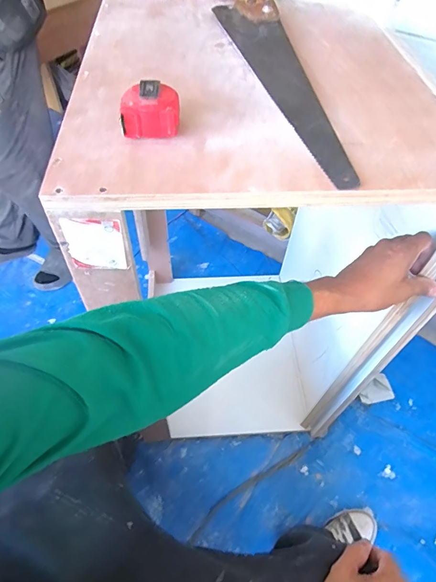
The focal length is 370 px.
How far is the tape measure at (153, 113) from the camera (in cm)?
40.7
